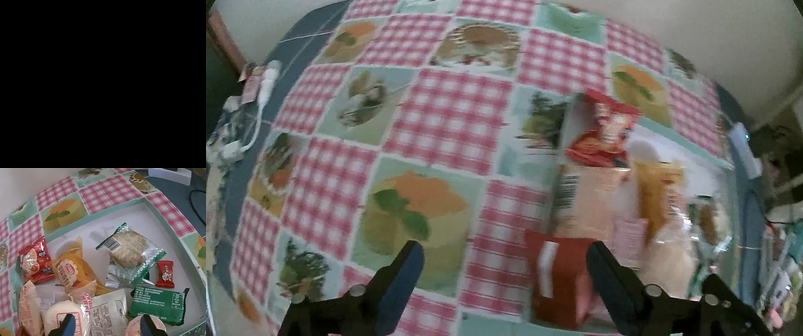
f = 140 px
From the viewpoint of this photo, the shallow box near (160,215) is twenty-two centimetres away.
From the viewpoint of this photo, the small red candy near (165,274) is eighteen centimetres away.
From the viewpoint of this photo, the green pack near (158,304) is fifteen centimetres away.
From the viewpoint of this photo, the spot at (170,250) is twenty-one centimetres away.
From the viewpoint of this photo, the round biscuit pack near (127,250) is eighteen centimetres away.
